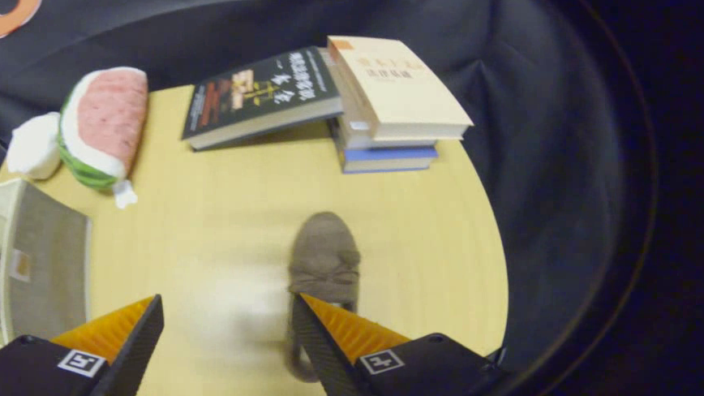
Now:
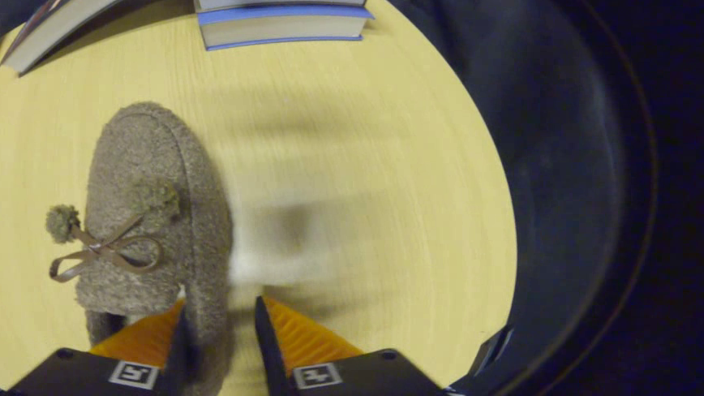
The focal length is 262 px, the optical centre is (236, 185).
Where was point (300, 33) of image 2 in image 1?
[395, 165]
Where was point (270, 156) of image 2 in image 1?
[376, 242]
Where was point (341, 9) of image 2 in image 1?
[422, 151]
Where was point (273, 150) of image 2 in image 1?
[378, 239]
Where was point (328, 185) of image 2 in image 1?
[401, 258]
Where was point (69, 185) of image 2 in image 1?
[256, 245]
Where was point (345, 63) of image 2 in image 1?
[416, 187]
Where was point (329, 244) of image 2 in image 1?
[398, 287]
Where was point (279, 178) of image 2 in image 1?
[379, 253]
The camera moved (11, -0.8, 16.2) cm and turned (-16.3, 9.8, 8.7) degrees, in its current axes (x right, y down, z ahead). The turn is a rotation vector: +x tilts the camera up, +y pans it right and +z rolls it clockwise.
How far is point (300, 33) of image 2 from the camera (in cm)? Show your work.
Same point in image 1: (395, 165)
Lens distortion: too large to triangulate
Depth by eye ≈ 19.9 cm
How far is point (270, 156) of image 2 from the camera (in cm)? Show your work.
Same point in image 1: (376, 242)
Lens distortion: too large to triangulate
Depth by eye ≈ 17.7 cm
